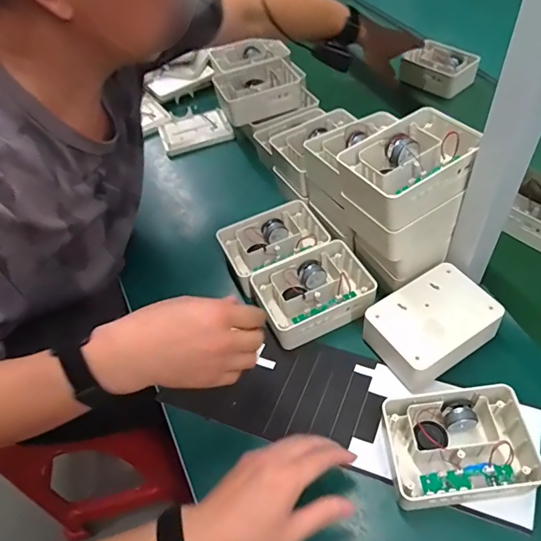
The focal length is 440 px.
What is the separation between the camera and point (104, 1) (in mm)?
444

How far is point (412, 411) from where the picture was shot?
1.451ft

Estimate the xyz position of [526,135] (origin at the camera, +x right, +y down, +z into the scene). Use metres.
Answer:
(0.242, -0.125, 0.401)

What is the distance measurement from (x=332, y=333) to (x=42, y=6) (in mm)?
437

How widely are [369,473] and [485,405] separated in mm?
146

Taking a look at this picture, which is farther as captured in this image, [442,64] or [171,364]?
[442,64]

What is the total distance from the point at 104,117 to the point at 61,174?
89 mm

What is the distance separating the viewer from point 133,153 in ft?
2.106

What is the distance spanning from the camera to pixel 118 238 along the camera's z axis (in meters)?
0.638

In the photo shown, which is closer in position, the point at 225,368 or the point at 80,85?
the point at 225,368

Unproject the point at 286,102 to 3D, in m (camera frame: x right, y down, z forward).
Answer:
(0.036, -0.298, 0.824)

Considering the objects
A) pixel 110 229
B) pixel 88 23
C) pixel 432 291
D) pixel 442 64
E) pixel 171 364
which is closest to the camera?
pixel 171 364

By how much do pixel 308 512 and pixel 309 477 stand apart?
0.095ft

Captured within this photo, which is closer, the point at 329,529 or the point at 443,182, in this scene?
the point at 329,529

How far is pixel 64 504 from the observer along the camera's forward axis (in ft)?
3.156

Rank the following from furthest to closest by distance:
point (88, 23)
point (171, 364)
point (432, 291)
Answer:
1. point (432, 291)
2. point (88, 23)
3. point (171, 364)

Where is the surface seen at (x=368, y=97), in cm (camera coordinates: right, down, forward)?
(22.4, -37.8, 99.6)

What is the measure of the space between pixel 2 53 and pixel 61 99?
57 mm

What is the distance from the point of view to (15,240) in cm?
47.0

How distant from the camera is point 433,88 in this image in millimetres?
921

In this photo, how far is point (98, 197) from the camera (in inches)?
22.17

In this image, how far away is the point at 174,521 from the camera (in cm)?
35.6

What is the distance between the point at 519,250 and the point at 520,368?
0.749 feet
